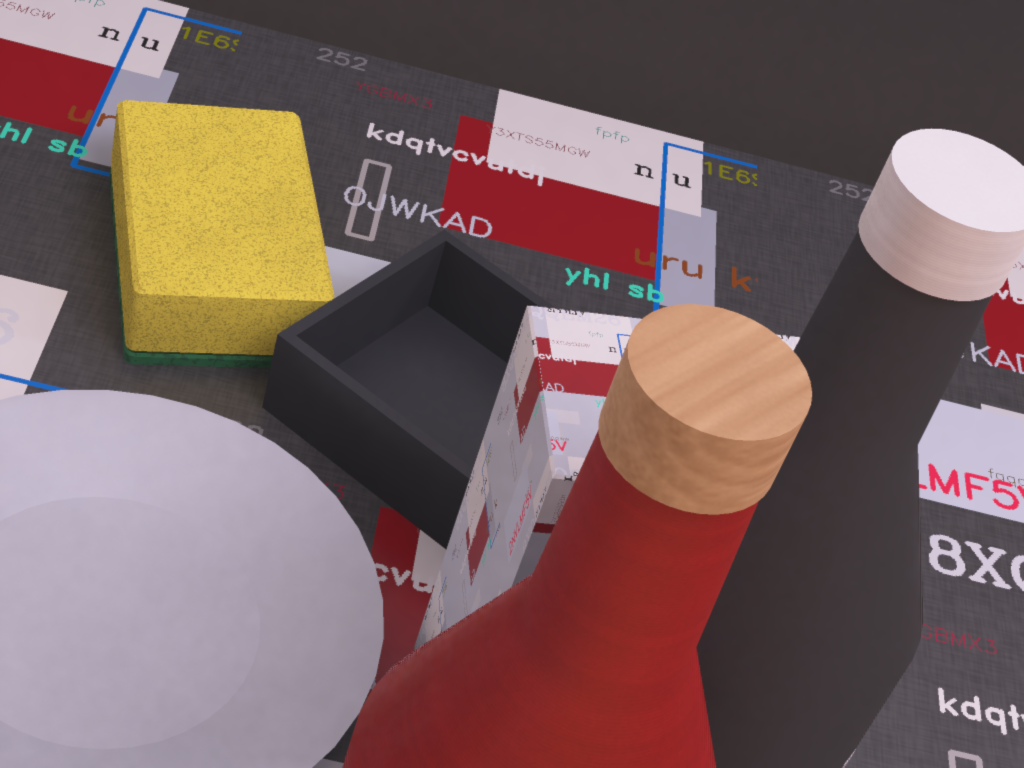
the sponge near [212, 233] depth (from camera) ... 68.2 cm.
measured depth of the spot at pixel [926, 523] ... 72.0 cm.
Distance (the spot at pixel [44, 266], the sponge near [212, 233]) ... 7.2 cm.
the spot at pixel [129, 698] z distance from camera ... 57.1 cm.
